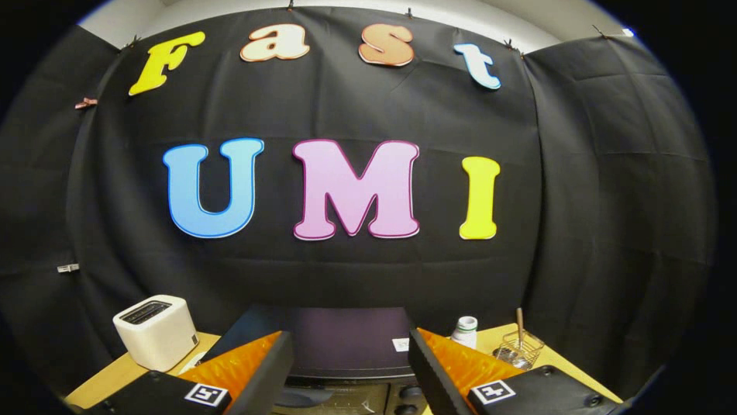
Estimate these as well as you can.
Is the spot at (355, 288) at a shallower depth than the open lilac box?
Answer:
No open lilac box in view, so I can't say.
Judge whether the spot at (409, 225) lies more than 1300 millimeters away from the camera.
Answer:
No
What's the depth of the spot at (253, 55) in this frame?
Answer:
Roughly 662 millimeters.
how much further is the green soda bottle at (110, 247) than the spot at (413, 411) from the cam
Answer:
There isn't a green soda bottle in this view.
